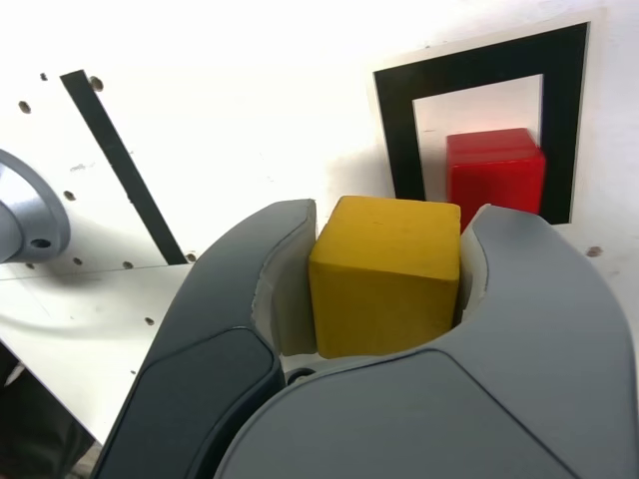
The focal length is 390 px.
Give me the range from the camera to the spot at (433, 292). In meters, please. Roughly 0.099m from the viewpoint.
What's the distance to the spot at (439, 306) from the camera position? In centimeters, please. It's about 10.1cm away.
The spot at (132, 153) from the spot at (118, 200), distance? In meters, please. About 0.046m, straight-line.
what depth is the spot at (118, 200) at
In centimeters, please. The spot at (118, 200) sits about 29.0cm away.
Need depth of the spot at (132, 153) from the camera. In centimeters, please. It's about 26.3cm away.
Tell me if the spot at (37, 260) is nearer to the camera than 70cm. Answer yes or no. yes
